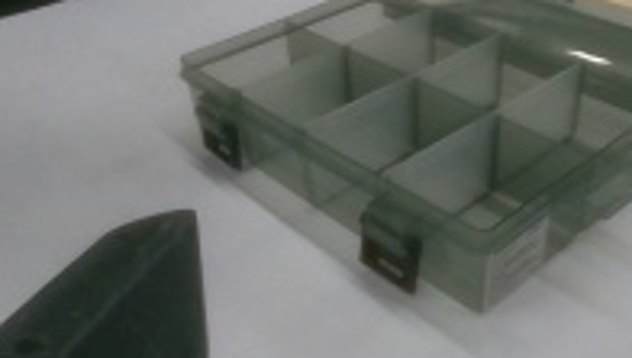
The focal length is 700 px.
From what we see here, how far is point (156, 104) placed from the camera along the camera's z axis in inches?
15.95

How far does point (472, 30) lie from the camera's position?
36.6 centimetres

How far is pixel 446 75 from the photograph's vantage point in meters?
0.332

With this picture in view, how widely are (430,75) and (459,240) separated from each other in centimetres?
11.6

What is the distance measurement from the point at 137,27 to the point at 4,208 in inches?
7.81

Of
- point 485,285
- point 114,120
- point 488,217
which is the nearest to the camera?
point 485,285

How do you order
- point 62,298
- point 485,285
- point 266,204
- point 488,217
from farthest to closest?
point 266,204
point 488,217
point 485,285
point 62,298

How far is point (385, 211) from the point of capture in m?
0.254

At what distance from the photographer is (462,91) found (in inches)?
13.61

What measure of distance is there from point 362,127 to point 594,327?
0.130 metres

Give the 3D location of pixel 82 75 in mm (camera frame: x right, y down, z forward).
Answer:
(-137, -61, 442)

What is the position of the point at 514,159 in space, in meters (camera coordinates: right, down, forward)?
(0.084, -0.008, 0.289)

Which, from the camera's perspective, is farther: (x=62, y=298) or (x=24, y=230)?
(x=24, y=230)

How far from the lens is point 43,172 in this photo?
0.359 meters

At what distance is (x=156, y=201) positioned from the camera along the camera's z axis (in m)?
0.330

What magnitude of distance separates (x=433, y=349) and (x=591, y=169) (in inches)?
3.53

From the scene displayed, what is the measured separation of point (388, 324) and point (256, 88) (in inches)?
5.21

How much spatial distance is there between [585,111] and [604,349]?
0.441 ft

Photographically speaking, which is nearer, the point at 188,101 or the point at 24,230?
the point at 24,230

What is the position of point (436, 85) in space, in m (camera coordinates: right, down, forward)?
(0.055, -0.042, 0.310)

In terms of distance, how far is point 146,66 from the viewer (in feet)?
1.465

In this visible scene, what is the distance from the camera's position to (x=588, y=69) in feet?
1.028

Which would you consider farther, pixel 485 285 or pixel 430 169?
pixel 430 169
